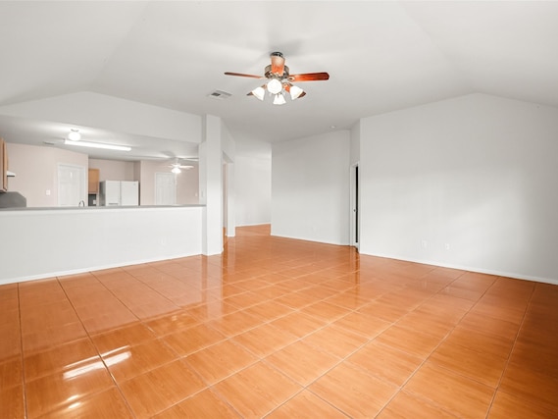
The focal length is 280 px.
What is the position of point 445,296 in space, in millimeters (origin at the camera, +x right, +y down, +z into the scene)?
(2176, 1138, 3569)

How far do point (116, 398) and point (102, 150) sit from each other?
7.18m

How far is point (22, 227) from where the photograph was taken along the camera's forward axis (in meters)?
4.10

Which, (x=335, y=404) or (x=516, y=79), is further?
(x=516, y=79)

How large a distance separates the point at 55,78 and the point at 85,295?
2898 mm

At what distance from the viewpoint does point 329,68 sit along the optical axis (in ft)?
12.4

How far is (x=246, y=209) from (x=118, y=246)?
7212 mm

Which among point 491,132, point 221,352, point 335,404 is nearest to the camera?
point 335,404

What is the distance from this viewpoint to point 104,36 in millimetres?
2977

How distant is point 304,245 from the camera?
7.39 metres

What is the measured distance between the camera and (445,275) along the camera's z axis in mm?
4575

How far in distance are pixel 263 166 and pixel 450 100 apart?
8.47 m

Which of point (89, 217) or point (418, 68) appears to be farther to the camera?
point (89, 217)

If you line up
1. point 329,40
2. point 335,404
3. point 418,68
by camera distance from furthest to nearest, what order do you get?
point 418,68, point 329,40, point 335,404

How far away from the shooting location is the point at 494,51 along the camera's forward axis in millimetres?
3059

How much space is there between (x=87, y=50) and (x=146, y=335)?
3.23 metres

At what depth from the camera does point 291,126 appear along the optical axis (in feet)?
22.8

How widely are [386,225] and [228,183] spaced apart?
5.26 meters

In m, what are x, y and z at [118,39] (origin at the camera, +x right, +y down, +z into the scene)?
(-1.80, -1.90, 3.09)

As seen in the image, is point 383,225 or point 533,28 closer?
point 533,28

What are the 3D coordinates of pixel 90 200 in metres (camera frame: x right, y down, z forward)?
(-5.92, -0.28, 8.72)

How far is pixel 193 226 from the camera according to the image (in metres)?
6.11

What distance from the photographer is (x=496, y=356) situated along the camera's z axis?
2200mm
